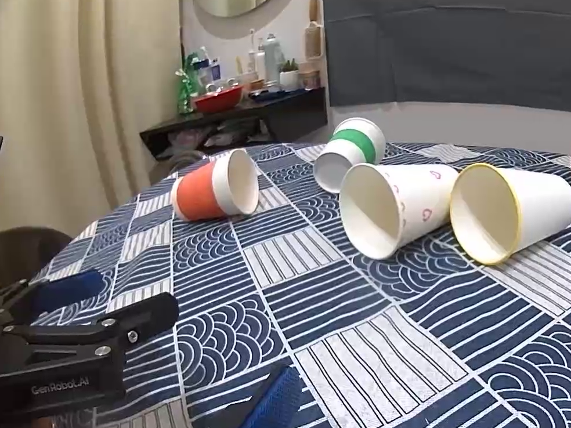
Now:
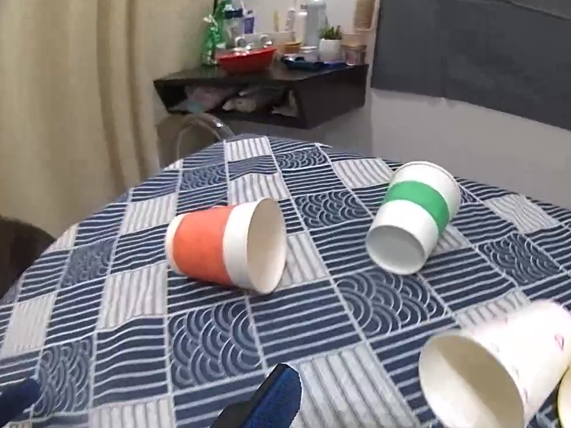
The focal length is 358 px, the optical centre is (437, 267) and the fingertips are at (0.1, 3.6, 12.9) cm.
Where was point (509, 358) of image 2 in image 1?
[393, 180]
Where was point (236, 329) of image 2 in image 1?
[222, 237]
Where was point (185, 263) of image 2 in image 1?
[185, 205]
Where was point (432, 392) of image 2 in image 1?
[349, 231]
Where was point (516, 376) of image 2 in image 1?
[396, 191]
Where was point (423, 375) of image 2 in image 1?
[344, 223]
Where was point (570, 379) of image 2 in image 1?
[456, 202]
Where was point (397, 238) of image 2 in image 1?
[334, 163]
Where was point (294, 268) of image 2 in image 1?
[265, 204]
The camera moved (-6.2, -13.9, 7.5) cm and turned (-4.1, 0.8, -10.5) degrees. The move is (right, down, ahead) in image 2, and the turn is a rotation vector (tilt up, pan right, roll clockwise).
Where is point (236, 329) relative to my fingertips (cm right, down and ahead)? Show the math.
Match in image 1: (222, 237)
Lens distortion: too large to triangulate
Depth ≈ 23.1 cm
Right of the camera ≈ -14.8 cm
Down from the camera ≈ 4.6 cm
From the fingertips = (right, down, depth) − fingertips = (-14.8, 4.6, 23.1) − (0.1, 3.6, 12.9) = (-14.9, 1.0, 10.2) cm
Between the fingers? no
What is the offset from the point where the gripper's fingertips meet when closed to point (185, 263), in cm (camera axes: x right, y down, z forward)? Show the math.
Match in image 1: (185, 205)
Lens distortion: too large to triangulate
Depth ≈ 23.1 cm
Right of the camera ≈ -19.9 cm
Down from the camera ≈ -0.3 cm
From the fingertips = (right, down, depth) − fingertips = (-19.9, -0.3, 23.1) − (0.1, 3.6, 12.9) = (-20.0, -3.9, 10.2) cm
Between the fingers? no
